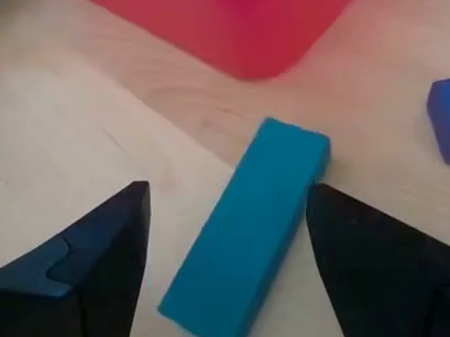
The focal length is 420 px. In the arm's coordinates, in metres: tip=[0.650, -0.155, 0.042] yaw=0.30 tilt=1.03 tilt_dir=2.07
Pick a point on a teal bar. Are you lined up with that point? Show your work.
Teal bar: pixel (246, 234)
Going straight down, the gripper lands at: (249, 235)
Error right in the picture ≈ -0.001 m
Error up in the picture ≈ 0.000 m
Picture right, in the arm's axes = (cos(yaw), sin(yaw)) = (cos(0.30), sin(0.30)) = (0.955, 0.296)
Picture up, in the arm's axes = (-sin(yaw), cos(yaw)) = (-0.296, 0.955)
Move = error right × picture right + error up × picture up = -0.001 × (0.955, 0.296) + 0.000 × (-0.296, 0.955) = (-0.001, 0.000) m
Goal = tip + move = (0.650, -0.155) + (-0.001, 0.000) = (0.649, -0.155) m
Length of the move = √((-0.001)² + 0.000²) = 0.001 m
Lined up (within 0.02 m)? 0.001 < 0.02, so yes
